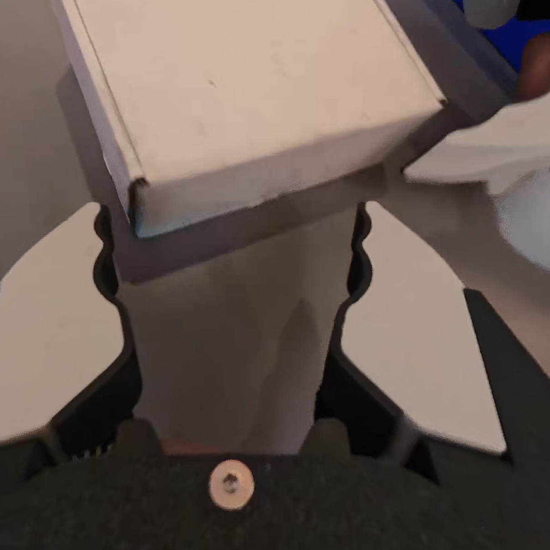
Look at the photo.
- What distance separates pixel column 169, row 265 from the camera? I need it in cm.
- 16.9 cm.
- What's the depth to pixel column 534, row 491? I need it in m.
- 0.060 m.
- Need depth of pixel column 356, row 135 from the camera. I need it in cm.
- 16.1 cm.
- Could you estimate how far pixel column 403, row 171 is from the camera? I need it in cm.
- 16.9 cm.
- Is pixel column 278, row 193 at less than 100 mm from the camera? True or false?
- False.
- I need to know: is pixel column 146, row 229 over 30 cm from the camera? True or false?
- False.
